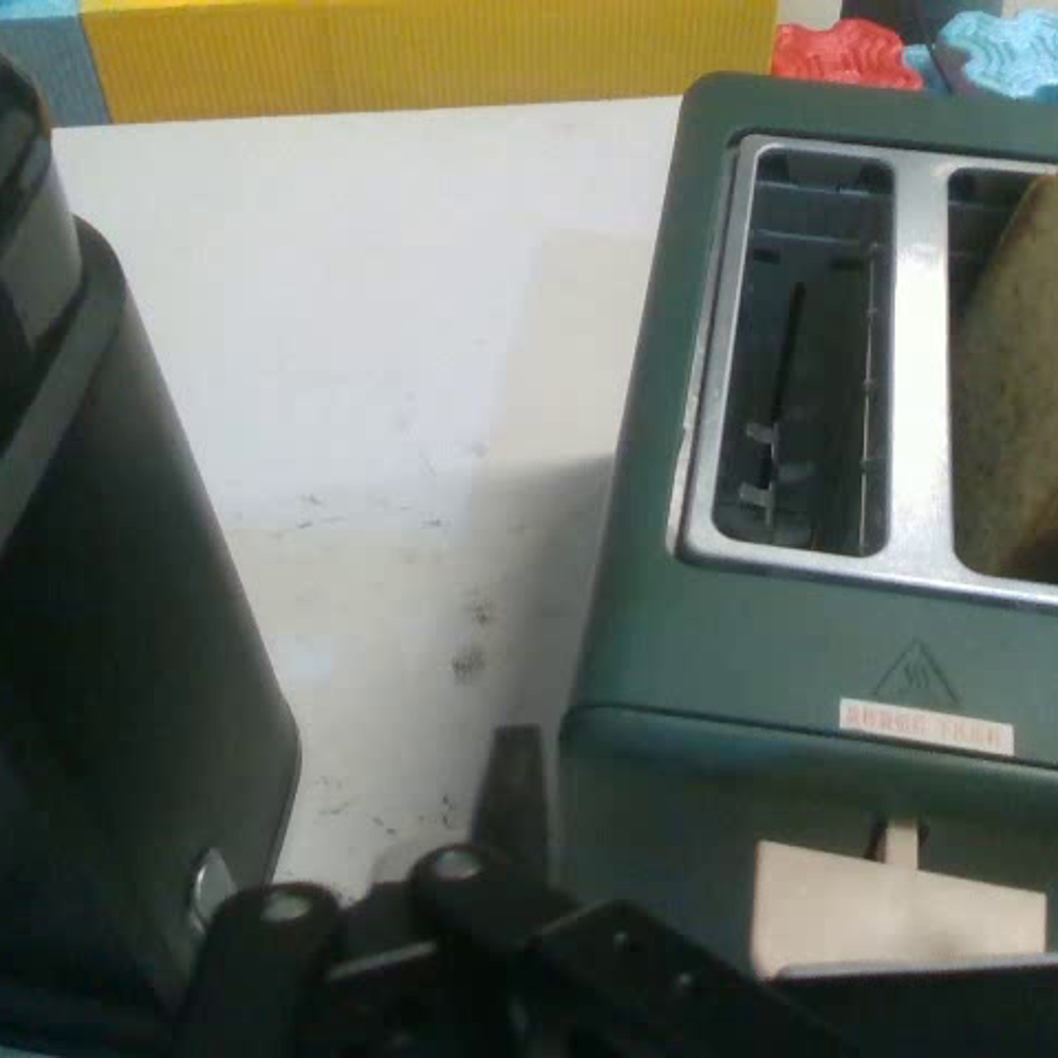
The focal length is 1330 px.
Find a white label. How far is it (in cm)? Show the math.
Pixel: (924, 721)
Edge pixels: (838, 712), (1012, 741)
Span in pixels = √((1012 − 838)² + (741 − 712)²) = 176 px
Physical span ≈ 3.0 cm
Depth = focal length × physical span / span in pixels = 1330 × 3.0 / 176 = 22.7 cm
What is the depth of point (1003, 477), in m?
0.307
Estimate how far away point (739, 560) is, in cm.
26.0
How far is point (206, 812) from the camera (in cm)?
32.9
